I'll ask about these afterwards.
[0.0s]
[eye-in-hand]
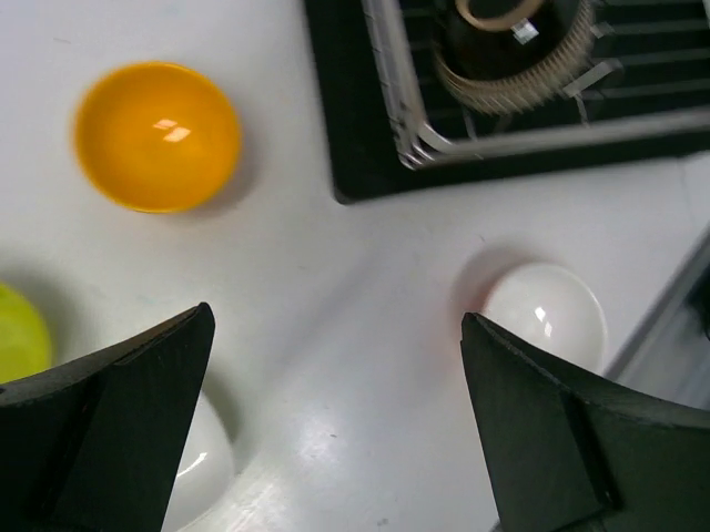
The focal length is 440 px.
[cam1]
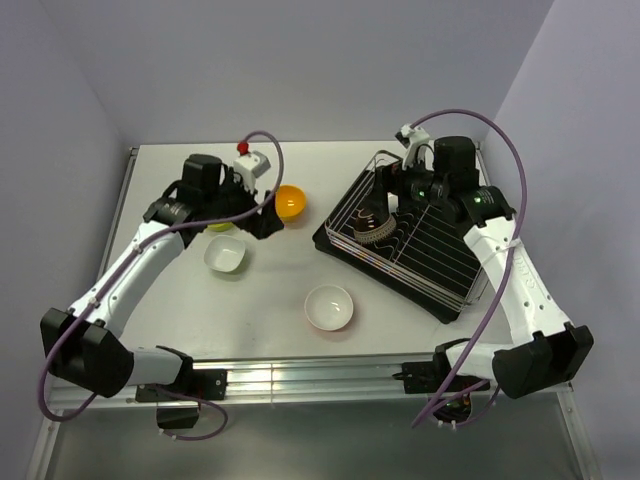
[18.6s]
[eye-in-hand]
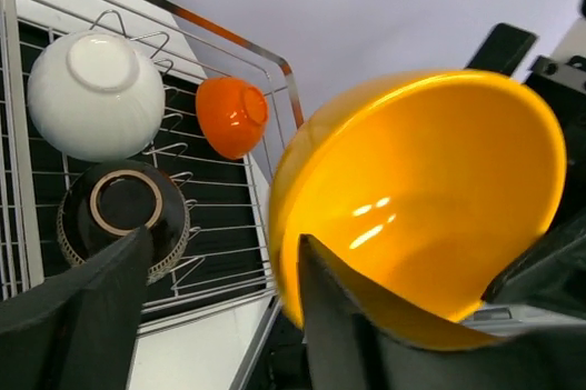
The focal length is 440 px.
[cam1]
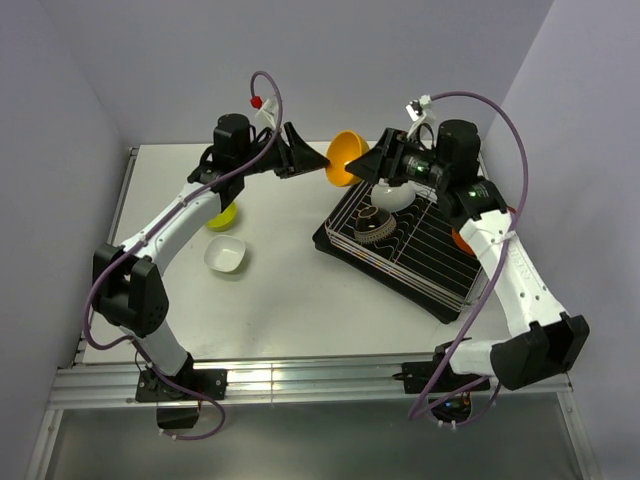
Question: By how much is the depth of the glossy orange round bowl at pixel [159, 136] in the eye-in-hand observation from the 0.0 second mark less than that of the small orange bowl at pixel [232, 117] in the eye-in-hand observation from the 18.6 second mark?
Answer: 213 millimeters

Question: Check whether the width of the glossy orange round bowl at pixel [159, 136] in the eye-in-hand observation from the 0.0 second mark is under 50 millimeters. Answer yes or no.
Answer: no

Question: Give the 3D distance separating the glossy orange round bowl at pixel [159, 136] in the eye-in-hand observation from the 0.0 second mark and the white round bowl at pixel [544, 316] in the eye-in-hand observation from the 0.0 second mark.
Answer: 371 millimeters

